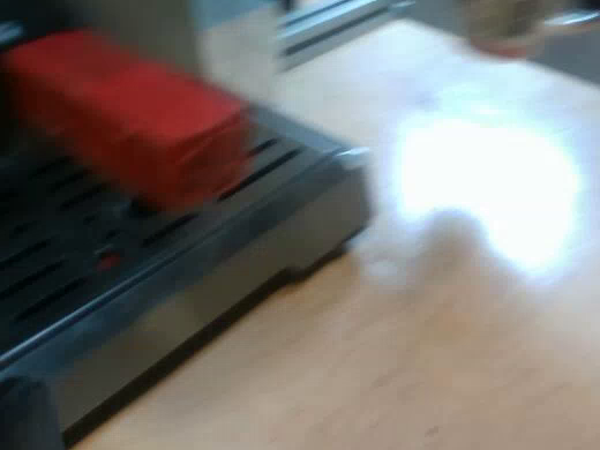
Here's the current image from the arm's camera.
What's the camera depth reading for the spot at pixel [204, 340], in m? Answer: It's 0.342 m away.
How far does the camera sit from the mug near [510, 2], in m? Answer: 0.389 m, roughly.
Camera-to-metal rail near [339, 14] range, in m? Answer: The metal rail near [339, 14] sits about 0.630 m away.
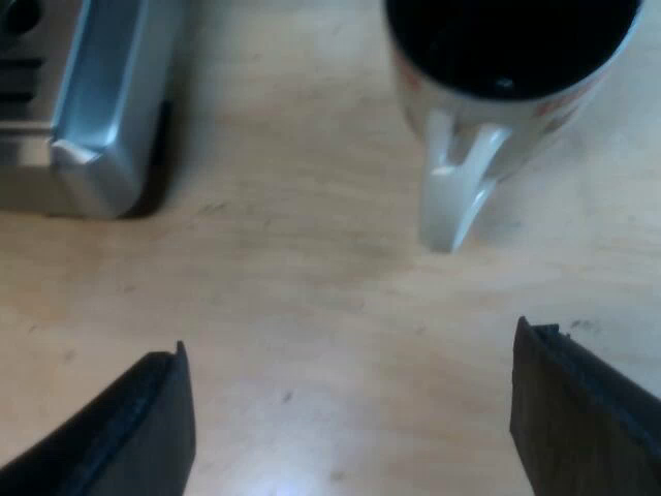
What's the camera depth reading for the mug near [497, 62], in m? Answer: It's 0.306 m away.
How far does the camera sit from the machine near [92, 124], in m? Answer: 0.274 m, roughly.
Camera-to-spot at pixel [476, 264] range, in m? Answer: The spot at pixel [476, 264] sits about 0.290 m away.
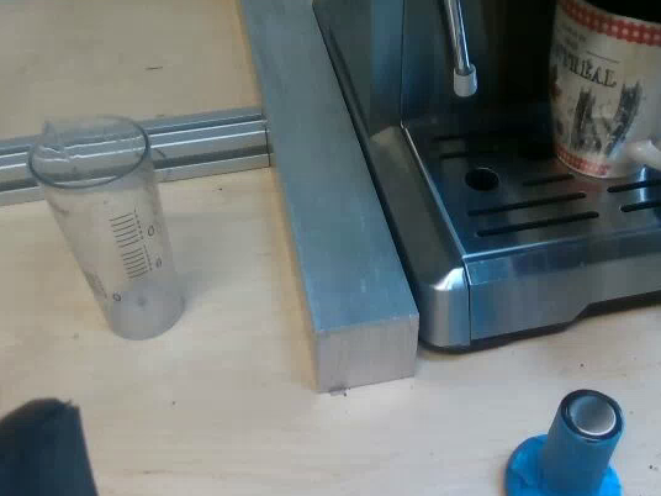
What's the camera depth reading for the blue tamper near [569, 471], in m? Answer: It's 0.303 m away.
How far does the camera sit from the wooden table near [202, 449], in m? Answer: 0.359 m, roughly.
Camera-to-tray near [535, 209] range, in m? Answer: The tray near [535, 209] sits about 0.389 m away.
